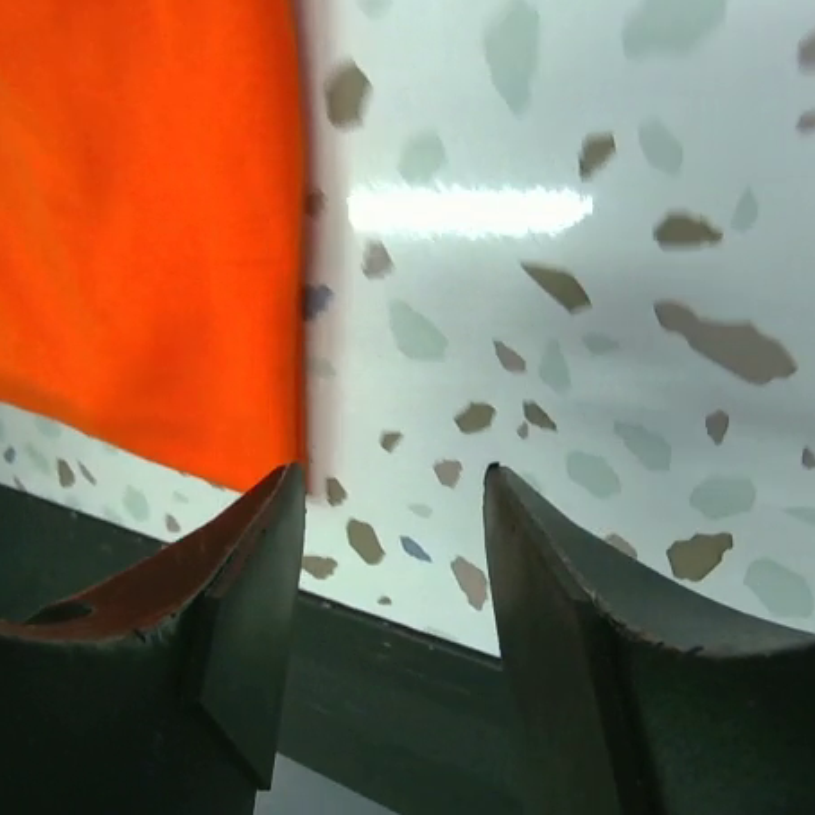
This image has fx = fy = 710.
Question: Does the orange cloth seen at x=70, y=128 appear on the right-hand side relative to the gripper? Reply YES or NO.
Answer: NO

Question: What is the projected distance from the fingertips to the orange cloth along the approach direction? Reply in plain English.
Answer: 11.3 centimeters ahead.

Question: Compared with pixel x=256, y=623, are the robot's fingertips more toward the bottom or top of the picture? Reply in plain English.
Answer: The robot's fingertips are nearer the top of the picture than pixel x=256, y=623.

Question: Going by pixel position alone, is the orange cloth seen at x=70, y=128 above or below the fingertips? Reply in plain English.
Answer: The orange cloth seen at x=70, y=128 appears above the fingertips in the photo.

